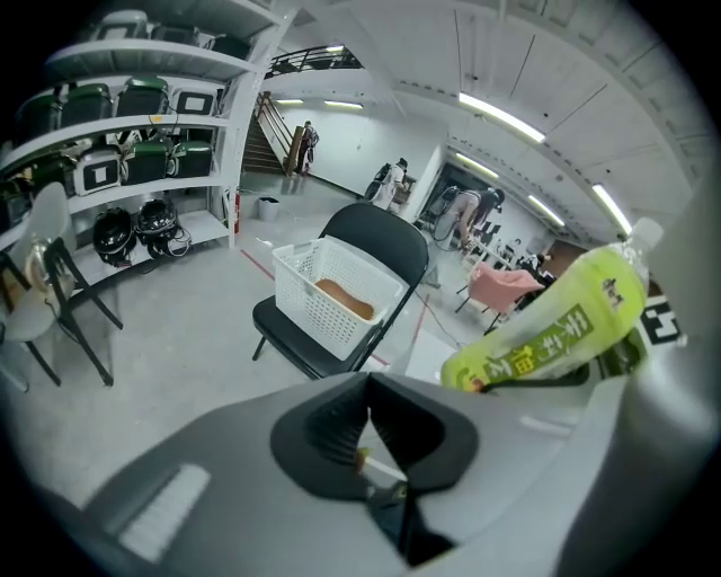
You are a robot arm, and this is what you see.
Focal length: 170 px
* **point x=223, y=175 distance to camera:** 1.08 m.
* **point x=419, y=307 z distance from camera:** 1.69 m.
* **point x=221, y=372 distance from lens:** 0.61 m.
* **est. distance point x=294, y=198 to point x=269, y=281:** 1.77 m.
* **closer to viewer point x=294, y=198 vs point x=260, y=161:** Point x=294, y=198.
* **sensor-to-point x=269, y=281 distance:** 1.18 m.
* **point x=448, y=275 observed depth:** 2.85 m.
